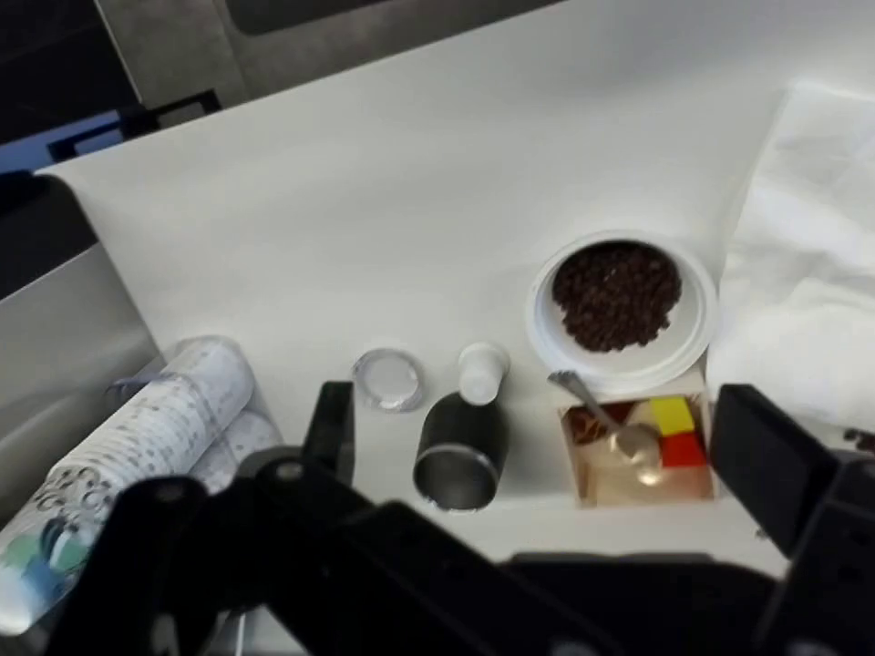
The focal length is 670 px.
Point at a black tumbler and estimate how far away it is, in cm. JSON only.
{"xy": [462, 449], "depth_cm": 58.9}
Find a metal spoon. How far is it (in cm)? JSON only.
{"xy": [633, 438], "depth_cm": 59.0}
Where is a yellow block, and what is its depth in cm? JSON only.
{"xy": [669, 408], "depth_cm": 57.7}
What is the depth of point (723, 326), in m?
0.533
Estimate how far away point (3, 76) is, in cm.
132.3
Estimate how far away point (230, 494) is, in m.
0.117
